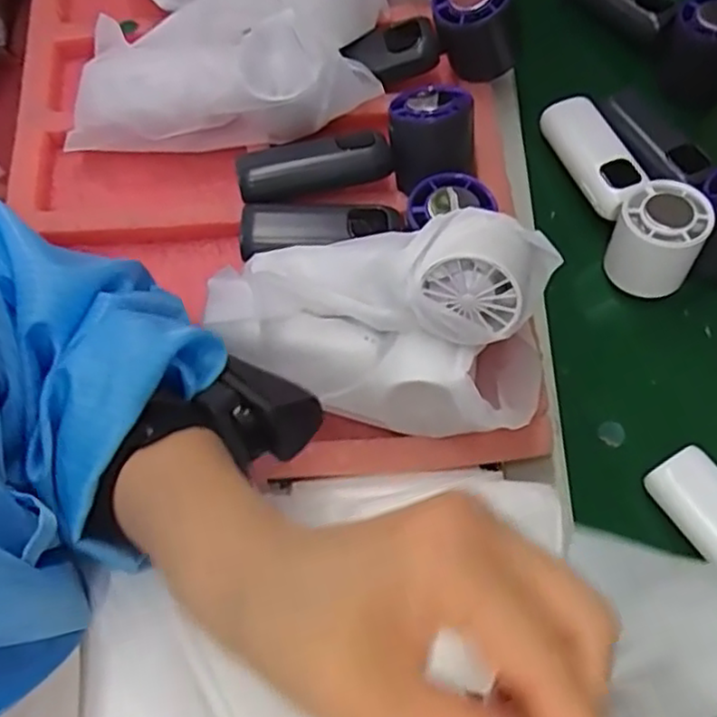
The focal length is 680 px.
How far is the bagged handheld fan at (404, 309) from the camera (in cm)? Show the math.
Edge pixels: (203, 313), (533, 313)
Physical size ≈ 17.6 cm
Apparent size = 533 − 203 = 330 px
Depth = focal length × physical size / apparent size = 680 × 17.6 / 330 = 36.3 cm
